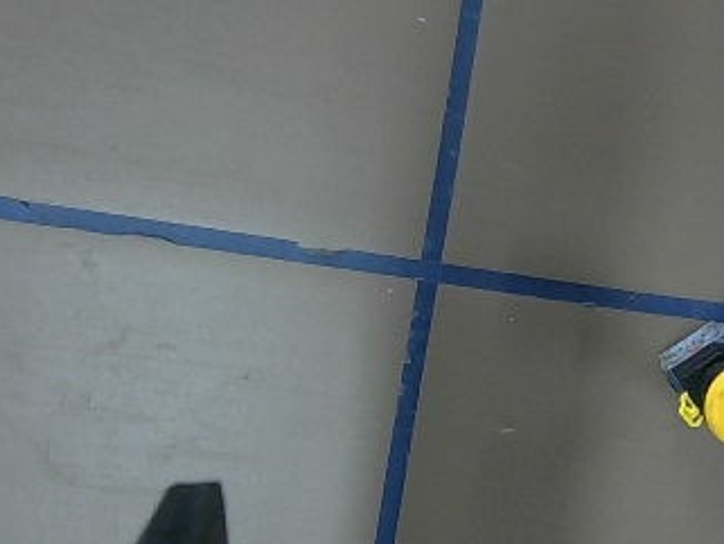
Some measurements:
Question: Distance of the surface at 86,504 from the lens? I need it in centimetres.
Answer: I'd say 52cm.

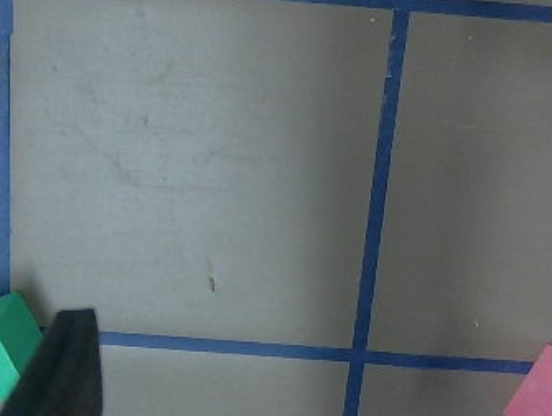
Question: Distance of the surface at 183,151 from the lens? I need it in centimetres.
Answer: I'd say 48cm.

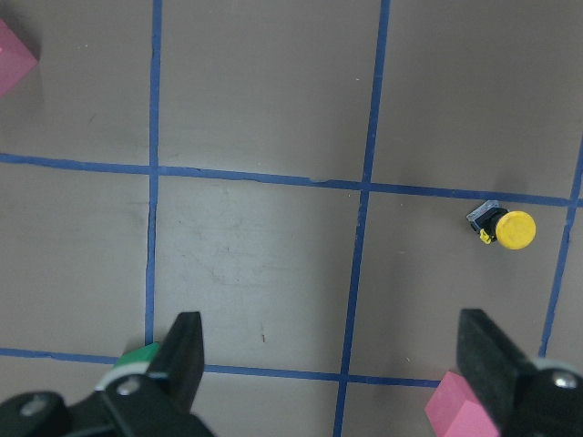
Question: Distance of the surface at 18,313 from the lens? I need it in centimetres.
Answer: I'd say 50cm.

